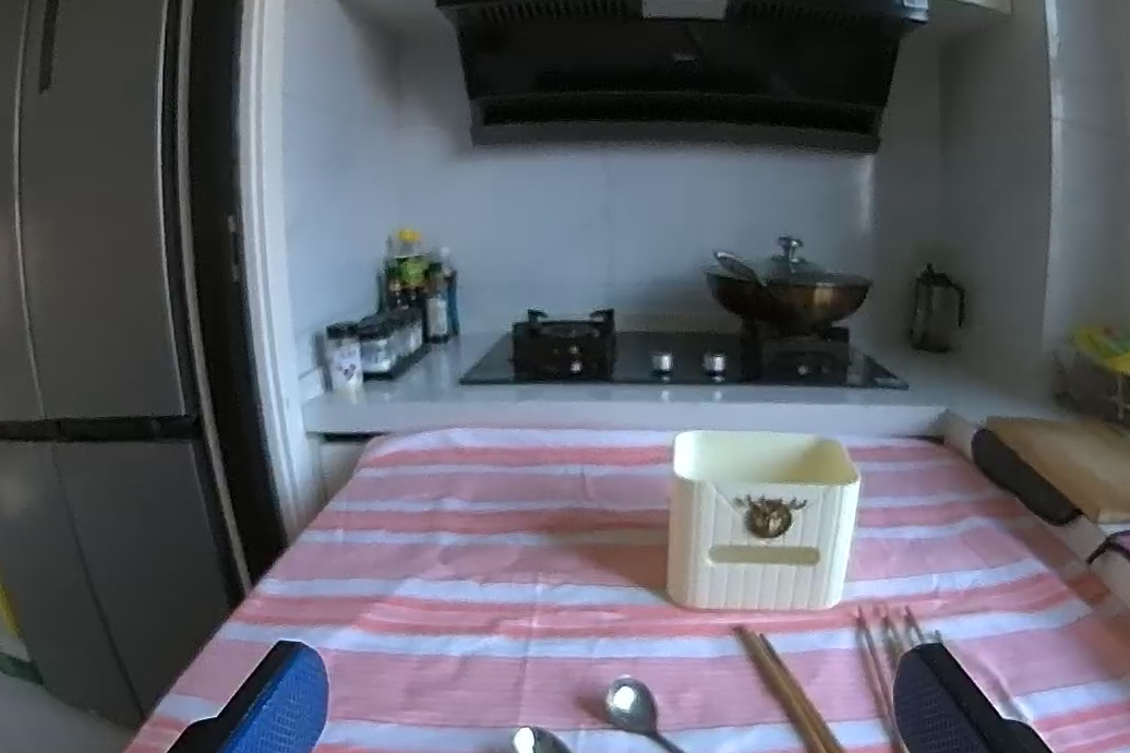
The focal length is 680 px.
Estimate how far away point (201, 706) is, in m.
0.432
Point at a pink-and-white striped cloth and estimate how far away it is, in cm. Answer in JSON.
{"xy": [471, 593], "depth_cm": 61.1}
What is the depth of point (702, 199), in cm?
142.8
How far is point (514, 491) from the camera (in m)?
0.823
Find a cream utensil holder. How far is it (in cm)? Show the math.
Location: (762, 509)
Edges: (670, 519), (854, 523)
Apparent size = √((854 − 670)² + (523 − 519)²) = 184 px
Real size ≈ 15.8 cm
Distance from the camera = focal length × real size ÷ apparent size = 680 × 15.8 ÷ 184 = 58.4 cm
